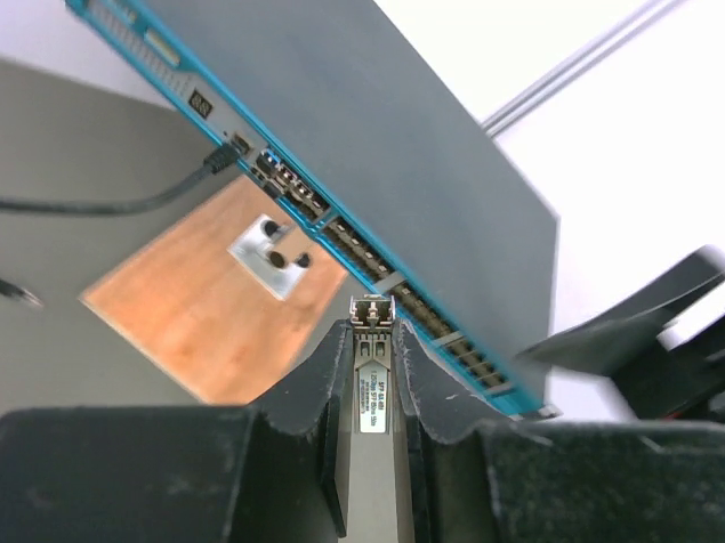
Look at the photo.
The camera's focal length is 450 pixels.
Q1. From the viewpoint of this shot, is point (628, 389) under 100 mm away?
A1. No

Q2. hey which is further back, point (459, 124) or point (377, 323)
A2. Point (459, 124)

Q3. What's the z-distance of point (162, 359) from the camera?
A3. About 472 mm

